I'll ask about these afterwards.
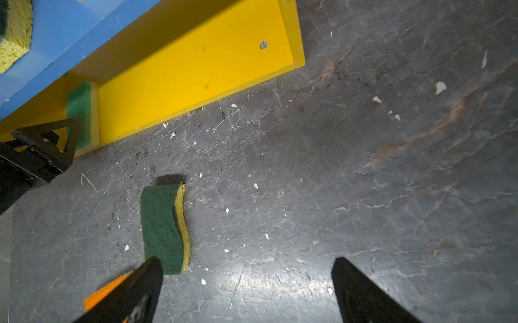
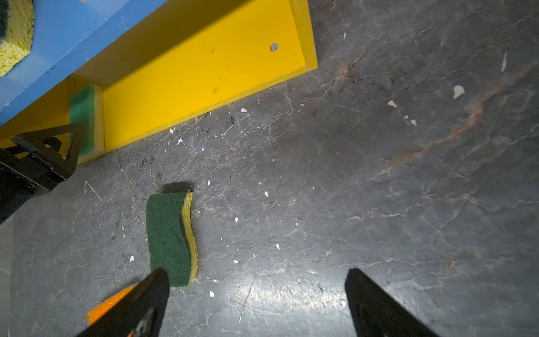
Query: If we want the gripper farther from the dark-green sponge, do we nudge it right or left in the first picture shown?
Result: right
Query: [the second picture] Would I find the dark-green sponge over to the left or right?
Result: left
